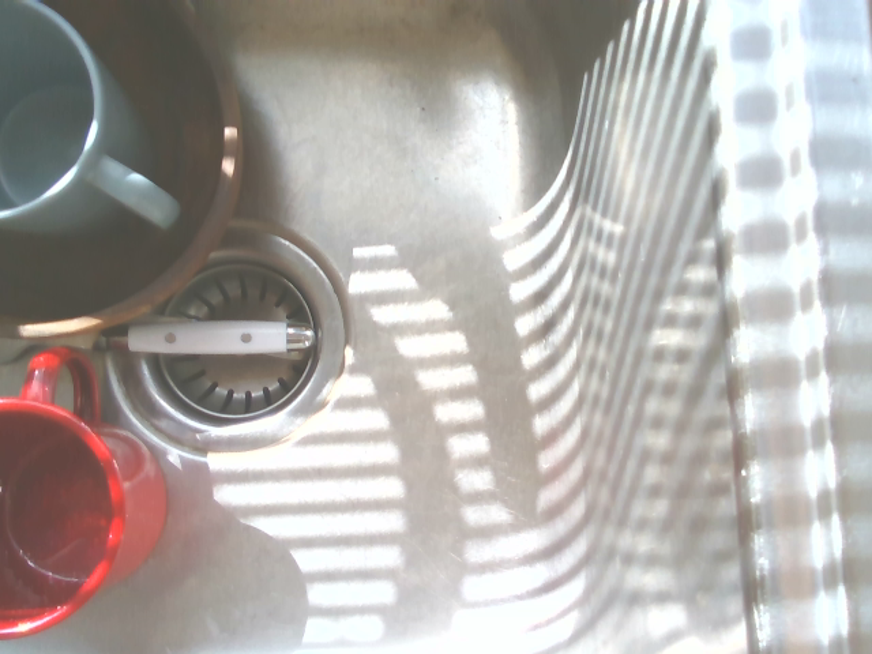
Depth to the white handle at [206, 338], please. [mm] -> 394 mm.
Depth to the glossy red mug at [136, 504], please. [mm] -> 339 mm.
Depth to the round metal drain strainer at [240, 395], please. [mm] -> 423 mm.
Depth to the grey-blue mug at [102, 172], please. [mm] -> 317 mm.
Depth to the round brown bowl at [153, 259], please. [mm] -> 373 mm.
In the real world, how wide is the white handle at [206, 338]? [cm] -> 1.6 cm.
